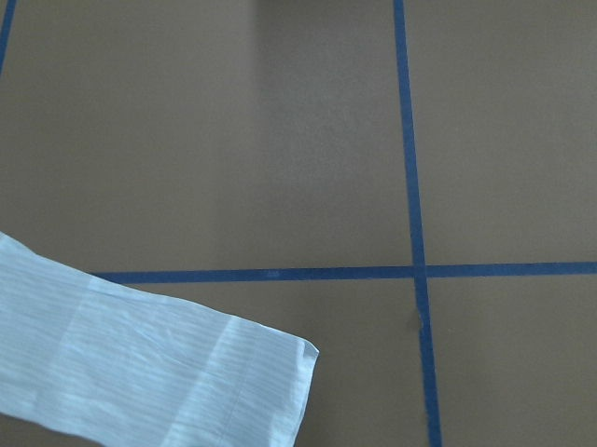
the point at (274, 56) depth:
413 millimeters
measured depth of the point at (381, 196):
372 millimeters
depth of the point at (551, 230):
356 millimeters
